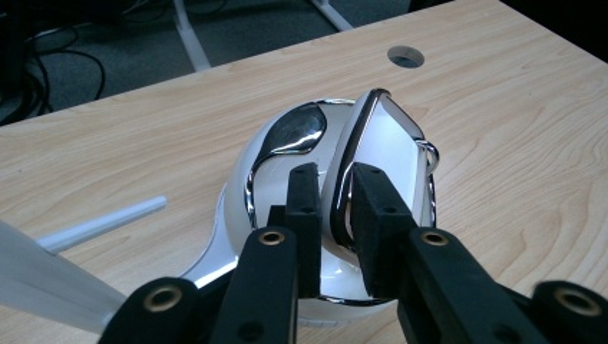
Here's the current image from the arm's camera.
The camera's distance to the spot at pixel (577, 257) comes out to 26.2 cm.
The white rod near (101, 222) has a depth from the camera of 12.3 cm.
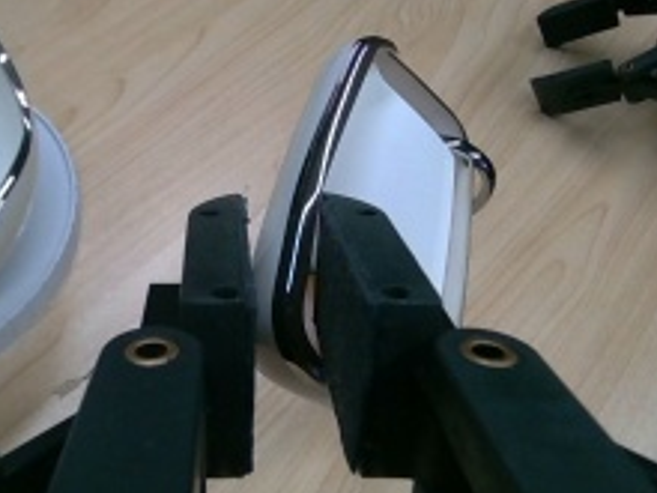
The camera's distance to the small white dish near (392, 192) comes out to 13.1 cm.
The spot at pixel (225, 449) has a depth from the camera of 8.2 cm.
